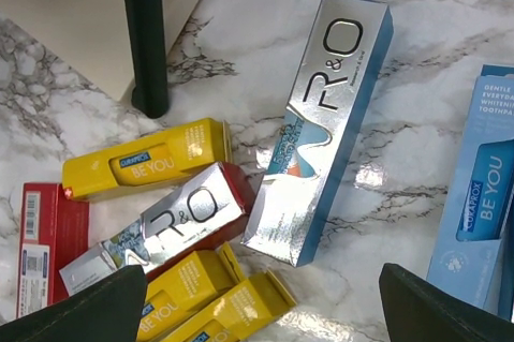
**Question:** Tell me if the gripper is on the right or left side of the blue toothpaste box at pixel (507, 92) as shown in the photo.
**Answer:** left

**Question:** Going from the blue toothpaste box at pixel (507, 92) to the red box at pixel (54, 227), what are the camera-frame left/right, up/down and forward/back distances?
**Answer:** 13.4 in to the left, 3.3 in down, 5.1 in forward

